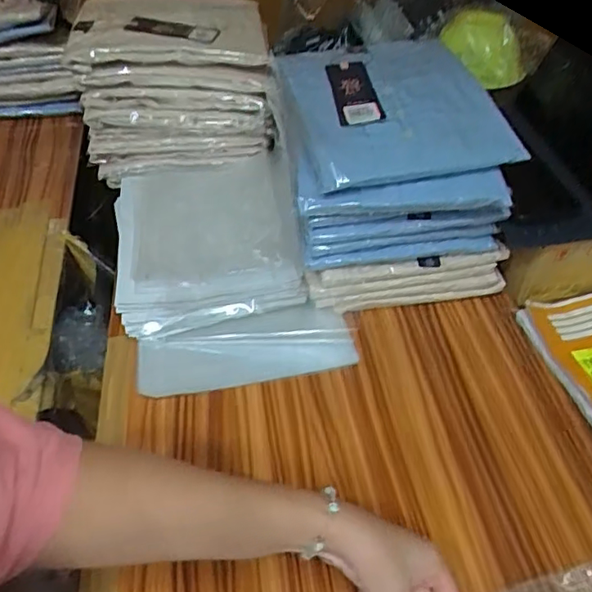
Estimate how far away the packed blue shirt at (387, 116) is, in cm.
63.4
